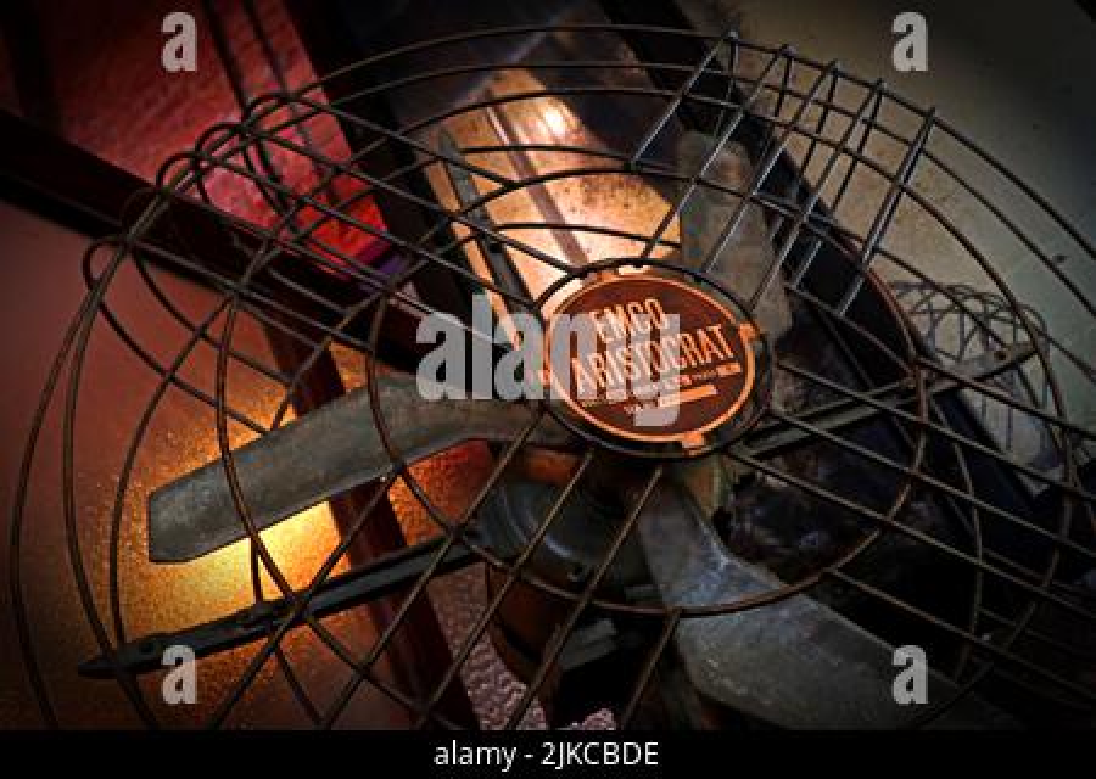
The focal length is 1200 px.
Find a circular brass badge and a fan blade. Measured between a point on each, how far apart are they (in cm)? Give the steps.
Circular brass badge: pixel (651, 359), depth ≈ 47.6 cm
Fan blade: pixel (325, 463), depth ≈ 47.9 cm
Offset in the image plane ≈ 13.6 cm
Depth offset = 47.9 - 47.6 = 0.3 cm
Distance = √(offset in the image plane² + depth offset²) = √(13.6² + 0.3²) = 13.6 cm
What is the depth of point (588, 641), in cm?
49.8
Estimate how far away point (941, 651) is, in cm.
63.9
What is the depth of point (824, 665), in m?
0.43
